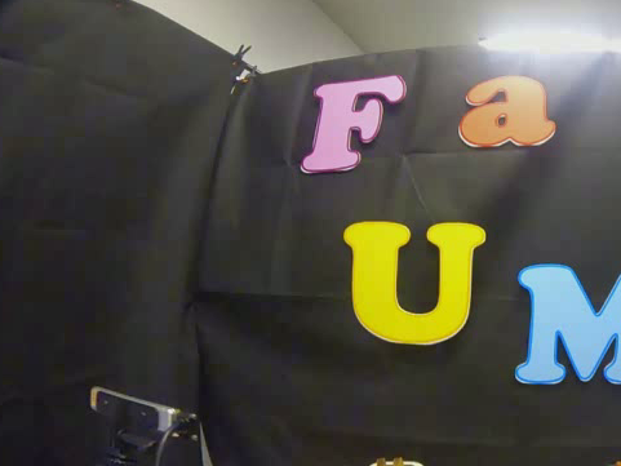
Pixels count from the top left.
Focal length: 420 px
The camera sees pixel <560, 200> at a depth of 80.1 cm.
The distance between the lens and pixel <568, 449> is 66.7 cm.
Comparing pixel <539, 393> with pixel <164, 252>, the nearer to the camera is pixel <539, 393>.
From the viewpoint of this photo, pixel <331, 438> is 95.0 cm away.
